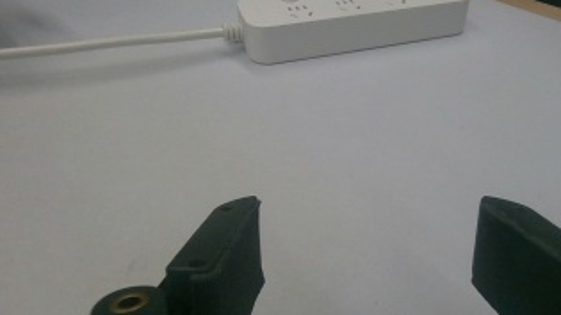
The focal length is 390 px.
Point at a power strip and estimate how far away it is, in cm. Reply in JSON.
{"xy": [319, 22], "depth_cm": 29.8}
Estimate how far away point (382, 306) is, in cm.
16.3
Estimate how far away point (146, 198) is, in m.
0.206
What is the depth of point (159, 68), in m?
0.303
